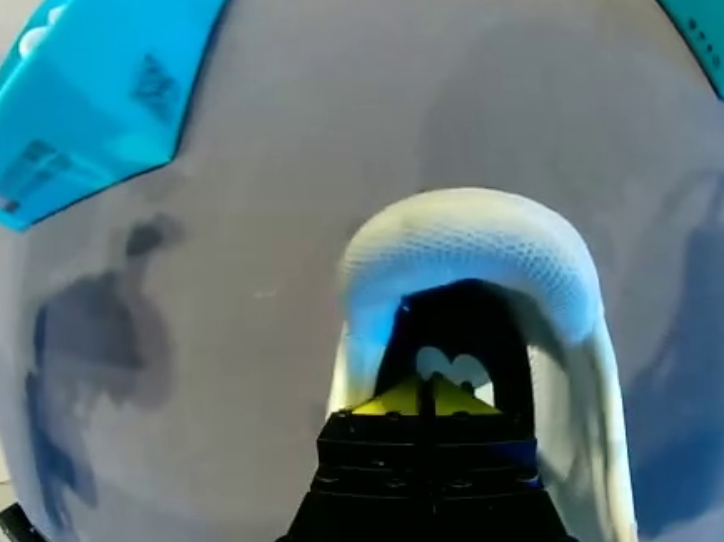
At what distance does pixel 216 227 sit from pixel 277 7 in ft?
0.645

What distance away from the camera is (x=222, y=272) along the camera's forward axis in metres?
0.195

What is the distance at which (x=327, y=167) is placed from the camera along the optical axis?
189mm

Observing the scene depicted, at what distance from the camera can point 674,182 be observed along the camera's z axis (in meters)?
0.137

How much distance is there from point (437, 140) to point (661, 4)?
26.4 centimetres

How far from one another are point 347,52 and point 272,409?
0.222m

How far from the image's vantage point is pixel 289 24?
0.731 ft

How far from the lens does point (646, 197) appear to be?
0.141 metres

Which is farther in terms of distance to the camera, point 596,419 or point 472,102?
point 472,102

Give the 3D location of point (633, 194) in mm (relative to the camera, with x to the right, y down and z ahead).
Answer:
(143, -40, 144)

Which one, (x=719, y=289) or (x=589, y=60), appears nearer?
(x=719, y=289)

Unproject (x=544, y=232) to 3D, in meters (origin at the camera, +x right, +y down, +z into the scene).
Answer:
(0.042, -0.009, 0.073)

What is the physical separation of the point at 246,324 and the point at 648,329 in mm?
212

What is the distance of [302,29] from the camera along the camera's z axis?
0.218m

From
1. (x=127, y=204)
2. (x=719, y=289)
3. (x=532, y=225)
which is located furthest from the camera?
(x=127, y=204)

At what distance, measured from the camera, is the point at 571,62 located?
16.4 centimetres

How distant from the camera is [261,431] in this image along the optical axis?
174mm

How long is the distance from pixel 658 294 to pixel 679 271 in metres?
0.021

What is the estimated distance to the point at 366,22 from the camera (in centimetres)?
20.5

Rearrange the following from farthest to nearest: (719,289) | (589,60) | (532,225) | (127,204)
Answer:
1. (127,204)
2. (589,60)
3. (719,289)
4. (532,225)

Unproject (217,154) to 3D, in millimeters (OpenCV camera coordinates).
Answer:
(-99, -74, 212)

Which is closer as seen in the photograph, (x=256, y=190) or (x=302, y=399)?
(x=302, y=399)

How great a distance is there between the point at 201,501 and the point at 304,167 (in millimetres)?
223
